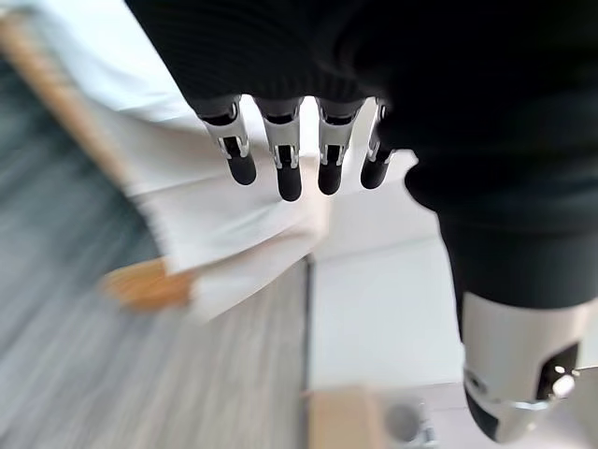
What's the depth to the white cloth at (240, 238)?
Looks like 20.4 inches.
